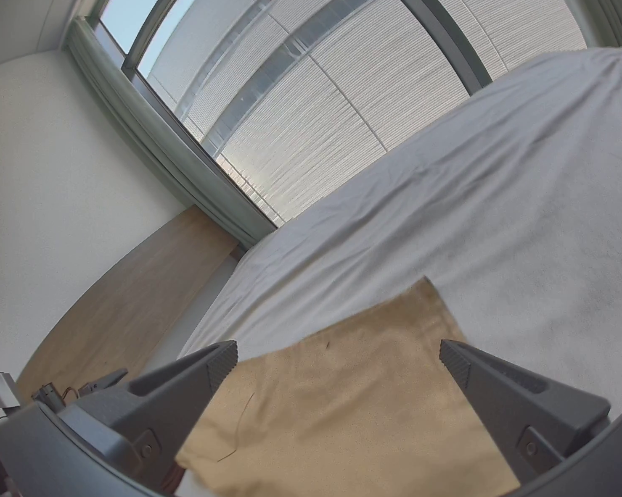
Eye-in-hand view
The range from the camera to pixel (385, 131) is 37.7in.
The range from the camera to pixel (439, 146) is 19.2in.
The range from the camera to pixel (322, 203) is 37.7in.
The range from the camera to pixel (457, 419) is 4.5in.
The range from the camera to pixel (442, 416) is 4.8in.
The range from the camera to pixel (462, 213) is 10.3in.
